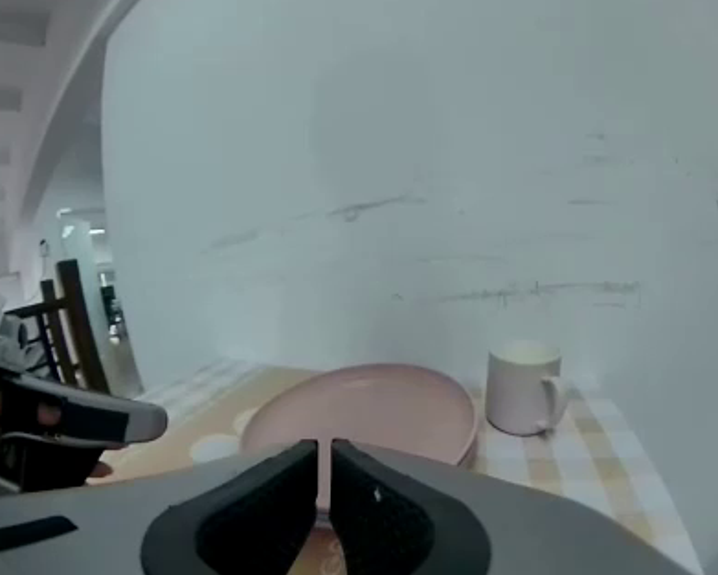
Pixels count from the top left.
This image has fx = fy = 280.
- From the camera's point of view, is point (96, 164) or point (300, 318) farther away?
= point (96, 164)
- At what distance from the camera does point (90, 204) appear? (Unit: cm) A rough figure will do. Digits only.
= 298
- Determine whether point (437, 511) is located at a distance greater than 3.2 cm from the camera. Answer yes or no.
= yes
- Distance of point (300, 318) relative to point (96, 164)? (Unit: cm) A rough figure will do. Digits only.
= 477
